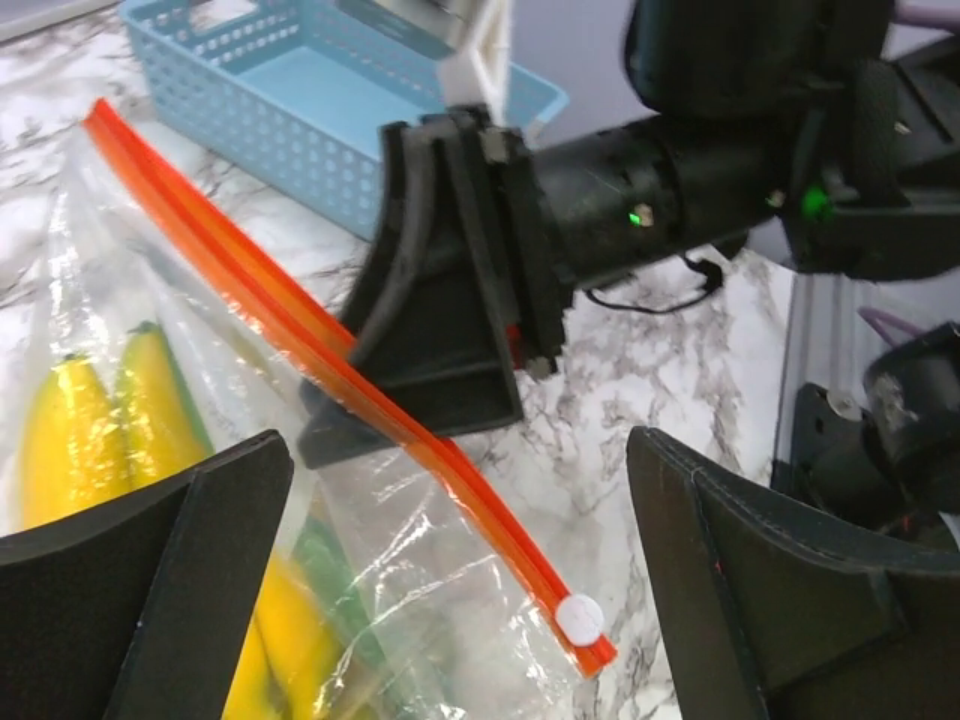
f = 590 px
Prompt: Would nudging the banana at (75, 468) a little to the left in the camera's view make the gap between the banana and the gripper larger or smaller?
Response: larger

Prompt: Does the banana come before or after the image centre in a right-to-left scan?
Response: after

